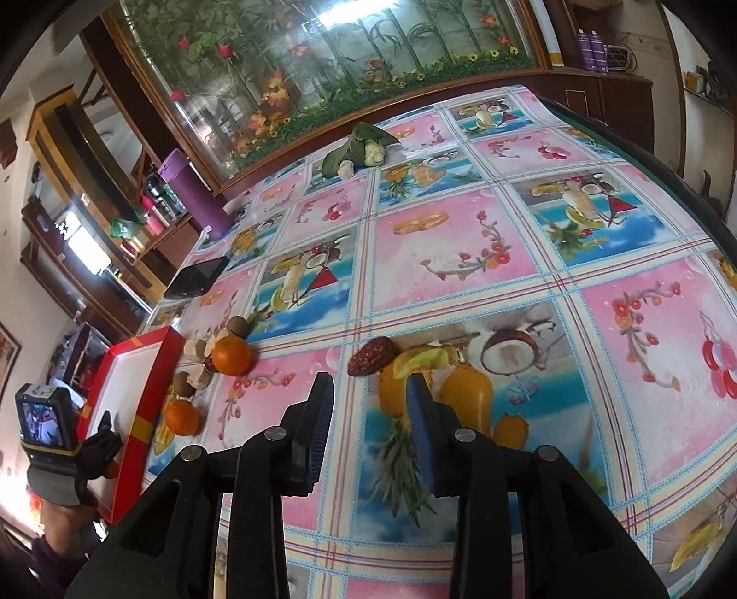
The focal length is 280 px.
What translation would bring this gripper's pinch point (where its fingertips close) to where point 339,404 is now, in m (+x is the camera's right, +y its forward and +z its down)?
(-0.018, 0.039, 0.023)

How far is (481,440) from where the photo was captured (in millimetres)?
72

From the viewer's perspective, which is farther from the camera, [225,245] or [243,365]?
[225,245]

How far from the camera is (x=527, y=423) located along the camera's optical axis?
0.373ft

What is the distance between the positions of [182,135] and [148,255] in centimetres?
107.3

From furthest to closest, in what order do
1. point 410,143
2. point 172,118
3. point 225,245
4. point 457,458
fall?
point 172,118 → point 225,245 → point 410,143 → point 457,458

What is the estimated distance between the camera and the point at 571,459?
0.299 feet

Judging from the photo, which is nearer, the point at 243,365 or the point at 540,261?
the point at 540,261

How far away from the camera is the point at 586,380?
0.11 m

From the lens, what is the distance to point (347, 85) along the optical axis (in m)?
1.00

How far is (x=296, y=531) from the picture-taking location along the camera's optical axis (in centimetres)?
11.8

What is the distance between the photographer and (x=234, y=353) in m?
0.21

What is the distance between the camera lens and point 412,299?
0.653 feet

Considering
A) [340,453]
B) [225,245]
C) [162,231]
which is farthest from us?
[162,231]

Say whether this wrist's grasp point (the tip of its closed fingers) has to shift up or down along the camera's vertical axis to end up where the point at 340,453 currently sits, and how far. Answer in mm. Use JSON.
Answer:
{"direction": "down", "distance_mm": 46}

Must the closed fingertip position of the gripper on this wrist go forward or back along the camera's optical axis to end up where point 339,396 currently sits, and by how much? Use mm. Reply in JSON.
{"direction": "forward", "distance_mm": 42}

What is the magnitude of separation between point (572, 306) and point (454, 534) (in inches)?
5.56

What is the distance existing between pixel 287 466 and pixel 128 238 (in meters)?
2.23

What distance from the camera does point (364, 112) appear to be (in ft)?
3.32

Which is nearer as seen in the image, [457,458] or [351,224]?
[457,458]

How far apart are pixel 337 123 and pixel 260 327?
1160mm

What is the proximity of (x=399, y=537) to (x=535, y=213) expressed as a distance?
9.80 inches

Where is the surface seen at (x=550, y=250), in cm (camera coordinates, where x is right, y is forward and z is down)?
(13.4, 17.1, -4.1)

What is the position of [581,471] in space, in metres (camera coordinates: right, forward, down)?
(0.098, 0.084, 0.074)

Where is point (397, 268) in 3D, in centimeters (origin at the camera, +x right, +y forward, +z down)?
(2.5, 22.7, -3.1)

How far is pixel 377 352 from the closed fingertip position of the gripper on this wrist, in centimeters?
3.8

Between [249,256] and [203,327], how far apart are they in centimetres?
12.5
